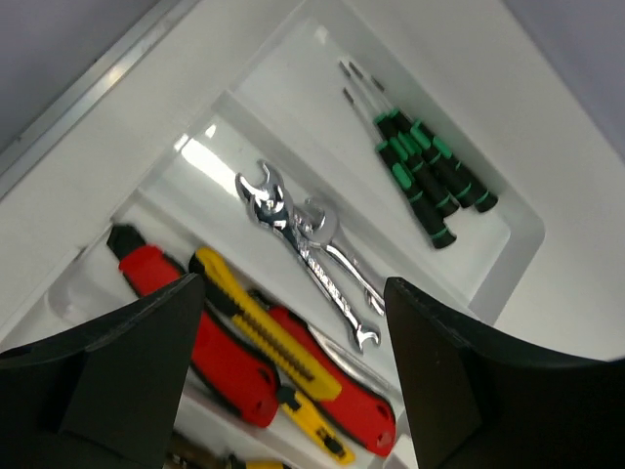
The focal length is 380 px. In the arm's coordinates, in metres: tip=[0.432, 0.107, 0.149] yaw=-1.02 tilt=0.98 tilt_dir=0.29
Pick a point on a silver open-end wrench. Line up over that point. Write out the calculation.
Silver open-end wrench: pixel (317, 222)
Spot straight below the gripper: (236, 271)
Offset right in the picture ≈ 0.060 m
Offset up in the picture ≈ 0.036 m
Picture right, in the arm's axes = (cos(yaw), sin(yaw)) = (cos(-1.02), sin(-1.02)) = (0.523, -0.852)
Picture up, in the arm's axes = (-sin(yaw), cos(yaw)) = (0.852, 0.523)
Move = offset right × picture right + offset up × picture up = 0.060 × (0.523, -0.852) + 0.036 × (0.852, 0.523) = (0.062, -0.032) m
New position = tip + move = (0.432, 0.107) + (0.062, -0.032) = (0.494, 0.075) m
Length of the move = √(0.062² + (-0.032)²) = 0.070 m
Lined up to begin with (within 0.02 m)? 0.070 ≥ 0.02, so no
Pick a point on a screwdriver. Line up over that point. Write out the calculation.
Screwdriver: pixel (394, 156)
Spot straight below the gripper: (236, 271)
Offset right in the picture ≈ 0.118 m
Offset up in the picture ≈ 0.088 m
Picture right, in the arm's axes = (cos(yaw), sin(yaw)) = (cos(-1.02), sin(-1.02)) = (0.523, -0.852)
Picture up, in the arm's axes = (-sin(yaw), cos(yaw)) = (0.852, 0.523)
Move = offset right × picture right + offset up × picture up = 0.118 × (0.523, -0.852) + 0.088 × (0.852, 0.523) = (0.137, -0.055) m
New position = tip + move = (0.432, 0.107) + (0.137, -0.055) = (0.569, 0.052) m
Length of the move = √(0.137² + (-0.055)²) = 0.148 m
Lined up to begin with (within 0.02 m)? 0.148 ≥ 0.02, so no
